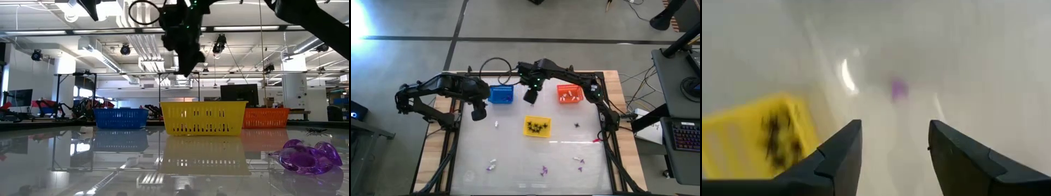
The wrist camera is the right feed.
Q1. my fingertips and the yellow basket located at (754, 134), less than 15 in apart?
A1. Yep

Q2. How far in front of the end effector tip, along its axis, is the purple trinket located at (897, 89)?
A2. 5.8 in

